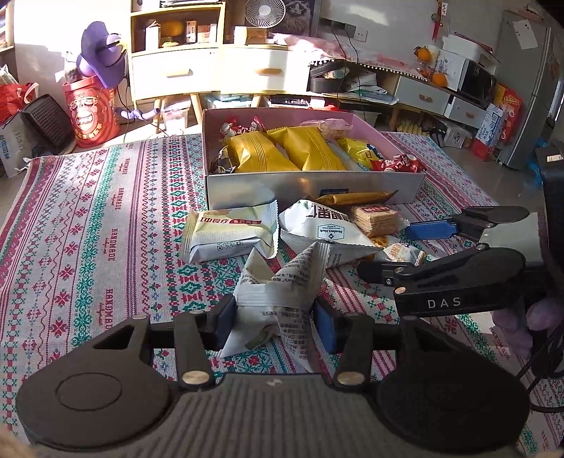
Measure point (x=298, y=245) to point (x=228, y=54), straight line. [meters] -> approx. 1.013 m
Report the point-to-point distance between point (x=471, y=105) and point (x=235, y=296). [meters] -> approx. 1.976 m
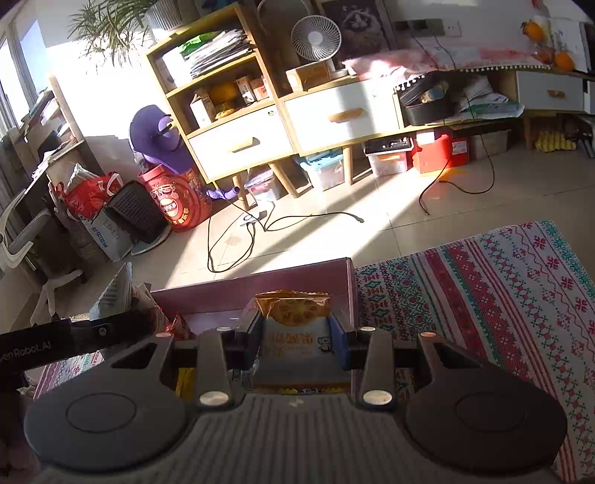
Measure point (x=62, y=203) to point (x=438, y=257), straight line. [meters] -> approx. 1.657 m
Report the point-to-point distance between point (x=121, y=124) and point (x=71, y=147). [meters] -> approx. 0.352 m
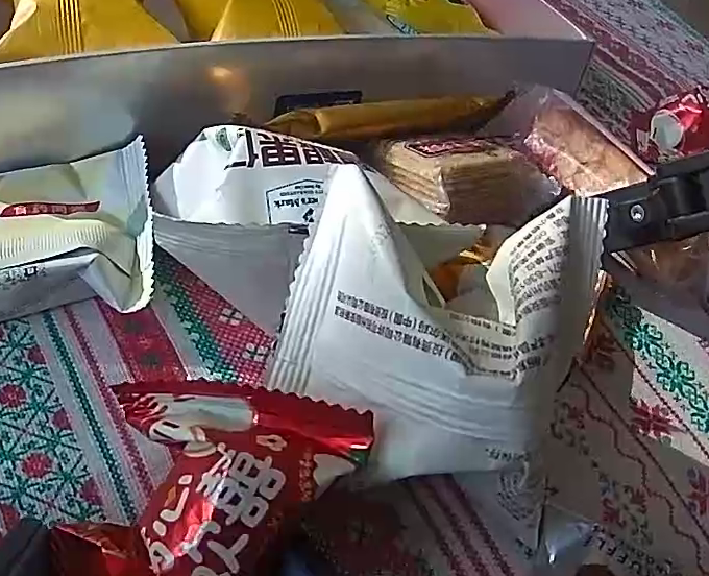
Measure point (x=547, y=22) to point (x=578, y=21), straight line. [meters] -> approx. 0.146 m
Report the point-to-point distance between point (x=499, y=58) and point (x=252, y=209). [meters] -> approx. 0.134 m
